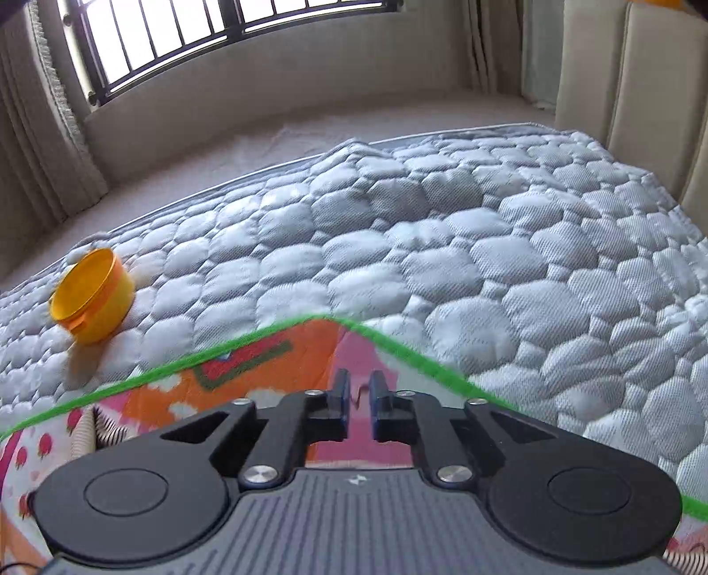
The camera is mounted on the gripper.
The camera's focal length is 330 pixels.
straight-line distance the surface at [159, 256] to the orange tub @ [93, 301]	0.132 m
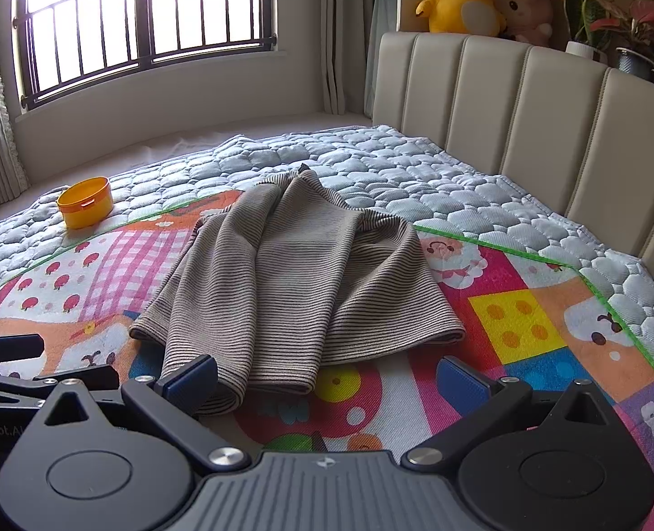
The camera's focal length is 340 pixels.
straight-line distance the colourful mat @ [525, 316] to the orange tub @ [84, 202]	0.723 m
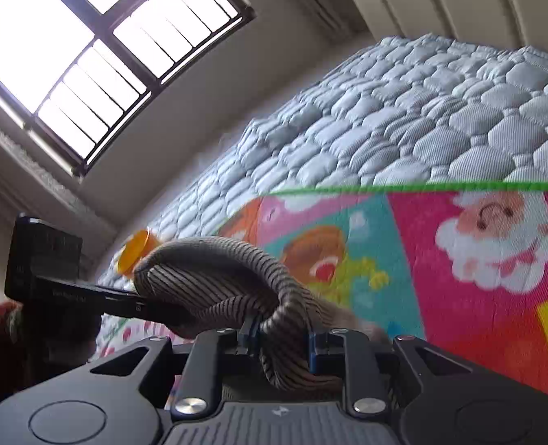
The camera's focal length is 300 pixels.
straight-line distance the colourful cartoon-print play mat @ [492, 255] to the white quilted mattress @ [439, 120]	0.227 m
